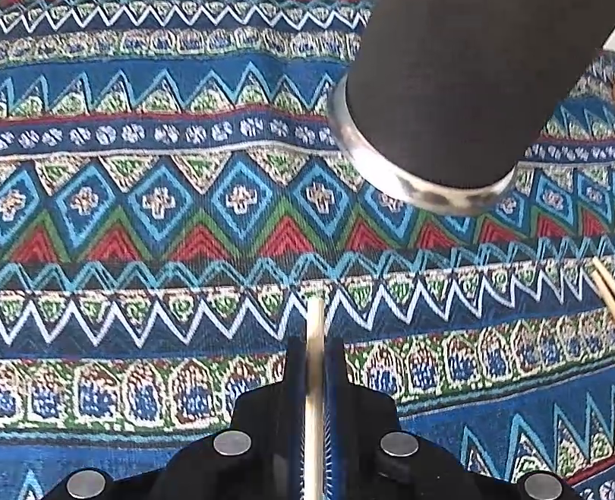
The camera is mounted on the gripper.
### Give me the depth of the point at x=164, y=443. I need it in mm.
151 mm

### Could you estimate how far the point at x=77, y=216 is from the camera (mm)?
188 mm

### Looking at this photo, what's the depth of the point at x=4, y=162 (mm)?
194 mm

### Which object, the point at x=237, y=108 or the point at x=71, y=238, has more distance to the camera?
The point at x=237, y=108

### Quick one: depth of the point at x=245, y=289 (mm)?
188 mm

